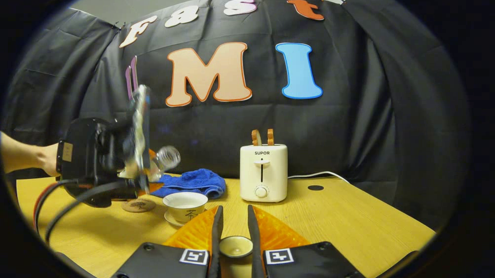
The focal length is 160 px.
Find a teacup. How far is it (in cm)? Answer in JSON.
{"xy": [185, 203], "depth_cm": 29.2}
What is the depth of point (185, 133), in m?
0.671
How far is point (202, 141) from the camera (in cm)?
66.3
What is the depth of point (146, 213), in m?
0.293
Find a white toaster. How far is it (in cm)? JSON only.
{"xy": [264, 158], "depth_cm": 38.0}
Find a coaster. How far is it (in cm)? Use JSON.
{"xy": [141, 205], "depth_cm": 32.2}
